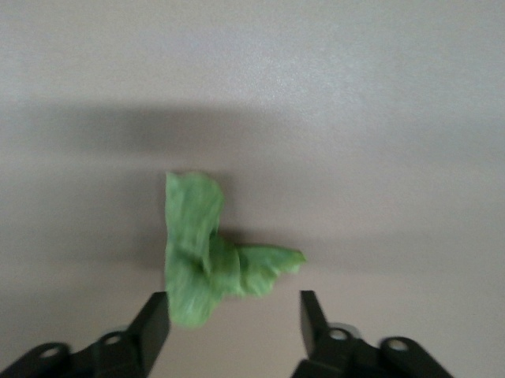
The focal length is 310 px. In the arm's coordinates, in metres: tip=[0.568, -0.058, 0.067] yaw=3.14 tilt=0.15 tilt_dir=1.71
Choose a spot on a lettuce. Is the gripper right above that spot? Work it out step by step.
Lettuce: at (206, 252)
Spot straight below the gripper: (236, 250)
Offset right in the picture: about -0.020 m
Offset up in the picture: about 0.003 m
Picture right, in the arm's axes = (cos(yaw), sin(yaw)) = (cos(3.14), sin(3.14)) = (-1.000, 0.002)
Picture up, in the arm's axes = (-sin(yaw), cos(yaw)) = (-0.002, -1.000)
Move = offset right * picture right + offset up * picture up = -0.020 * (-1.000, 0.002) + 0.003 * (-0.002, -1.000) = (0.020, -0.003) m
Goal = tip + move = (0.568, -0.058) + (0.020, -0.003) = (0.588, -0.061) m
Distance to move = sqrt(0.020^2 + (-0.003)^2) = 0.02022 m
Lined up (within 0.02 m)? 0.02022 >= 0.02, so no
